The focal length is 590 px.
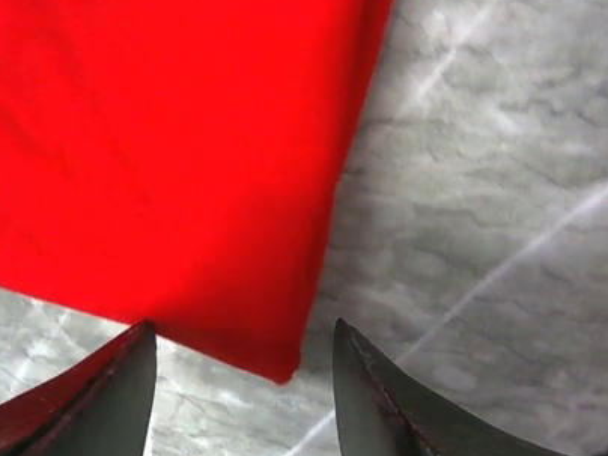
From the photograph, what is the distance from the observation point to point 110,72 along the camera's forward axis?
13.1cm

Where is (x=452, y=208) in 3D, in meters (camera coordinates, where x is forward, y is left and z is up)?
(0.129, -0.031, 0.004)

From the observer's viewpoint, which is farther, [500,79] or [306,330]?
[306,330]

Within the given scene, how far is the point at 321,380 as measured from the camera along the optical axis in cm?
15.7

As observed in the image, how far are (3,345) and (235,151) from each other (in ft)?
0.384

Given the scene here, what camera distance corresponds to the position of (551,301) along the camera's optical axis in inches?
5.15

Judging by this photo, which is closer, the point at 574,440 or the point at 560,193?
the point at 560,193

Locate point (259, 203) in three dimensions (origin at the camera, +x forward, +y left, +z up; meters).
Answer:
(0.135, 0.010, 0.005)

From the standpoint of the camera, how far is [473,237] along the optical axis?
13.0cm

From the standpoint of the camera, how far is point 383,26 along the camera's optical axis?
4.60 inches

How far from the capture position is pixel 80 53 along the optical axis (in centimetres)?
13.2

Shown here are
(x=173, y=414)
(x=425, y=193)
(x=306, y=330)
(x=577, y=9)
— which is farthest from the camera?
(x=173, y=414)

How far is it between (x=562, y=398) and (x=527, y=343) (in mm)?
16

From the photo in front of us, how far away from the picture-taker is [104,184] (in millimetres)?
145

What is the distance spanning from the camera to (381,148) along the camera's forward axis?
128 millimetres

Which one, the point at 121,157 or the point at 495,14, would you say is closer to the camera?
the point at 495,14

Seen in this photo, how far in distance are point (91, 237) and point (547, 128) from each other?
0.111 m

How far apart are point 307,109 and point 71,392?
0.071 metres

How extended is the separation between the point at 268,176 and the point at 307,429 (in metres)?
0.077

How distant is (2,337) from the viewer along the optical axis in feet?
0.615

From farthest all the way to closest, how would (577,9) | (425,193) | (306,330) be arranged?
1. (306,330)
2. (425,193)
3. (577,9)

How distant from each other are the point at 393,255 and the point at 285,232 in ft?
0.083

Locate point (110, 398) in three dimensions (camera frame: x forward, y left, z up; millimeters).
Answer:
(102, 35, -30)
